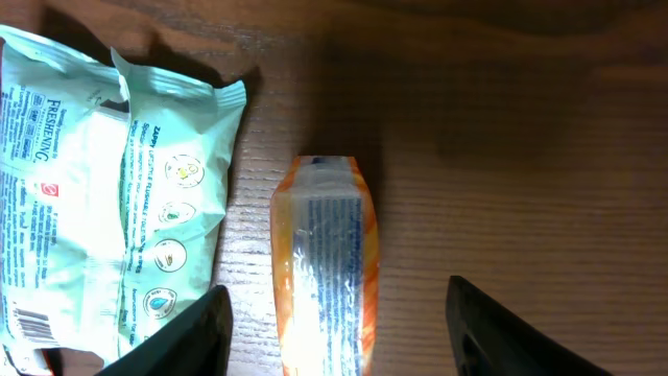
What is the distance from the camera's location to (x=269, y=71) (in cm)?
12.9

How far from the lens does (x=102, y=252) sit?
0.405 feet

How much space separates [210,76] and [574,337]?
20.5cm

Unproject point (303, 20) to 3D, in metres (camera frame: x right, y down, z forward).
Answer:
(-0.010, -0.061, 0.124)

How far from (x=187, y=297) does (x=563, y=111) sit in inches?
6.61

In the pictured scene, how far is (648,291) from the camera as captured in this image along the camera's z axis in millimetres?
159

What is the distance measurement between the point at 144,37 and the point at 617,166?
0.646 feet

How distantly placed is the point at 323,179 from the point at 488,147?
7.8 cm

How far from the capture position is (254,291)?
0.153 meters

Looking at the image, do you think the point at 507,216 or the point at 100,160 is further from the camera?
the point at 507,216

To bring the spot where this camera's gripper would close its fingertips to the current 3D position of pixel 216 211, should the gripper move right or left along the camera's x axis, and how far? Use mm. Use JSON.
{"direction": "left", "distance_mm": 44}

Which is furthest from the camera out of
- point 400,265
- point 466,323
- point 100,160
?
point 400,265

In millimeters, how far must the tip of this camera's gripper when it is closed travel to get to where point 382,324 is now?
75

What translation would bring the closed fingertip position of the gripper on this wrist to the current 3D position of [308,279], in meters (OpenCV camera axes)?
(-0.006, -0.010, -0.003)

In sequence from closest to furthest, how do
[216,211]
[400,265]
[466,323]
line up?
1. [466,323]
2. [216,211]
3. [400,265]

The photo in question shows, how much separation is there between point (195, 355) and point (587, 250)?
0.166 m

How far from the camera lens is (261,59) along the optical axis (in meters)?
0.128

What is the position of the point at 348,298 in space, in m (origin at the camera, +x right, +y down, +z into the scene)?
(0.005, 0.031, 0.094)

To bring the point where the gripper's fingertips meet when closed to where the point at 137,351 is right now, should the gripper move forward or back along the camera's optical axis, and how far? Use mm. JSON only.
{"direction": "back", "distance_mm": 33}

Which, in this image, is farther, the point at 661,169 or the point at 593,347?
the point at 593,347

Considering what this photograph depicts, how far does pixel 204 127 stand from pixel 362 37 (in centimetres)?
6.7

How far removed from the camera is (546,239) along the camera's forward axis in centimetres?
15.0

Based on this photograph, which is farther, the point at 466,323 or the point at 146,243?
the point at 146,243

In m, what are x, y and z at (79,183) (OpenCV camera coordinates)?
(-0.084, -0.001, 0.112)

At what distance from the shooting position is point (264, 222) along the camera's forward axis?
145mm

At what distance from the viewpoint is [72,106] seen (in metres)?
0.107

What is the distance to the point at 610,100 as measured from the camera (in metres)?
0.135
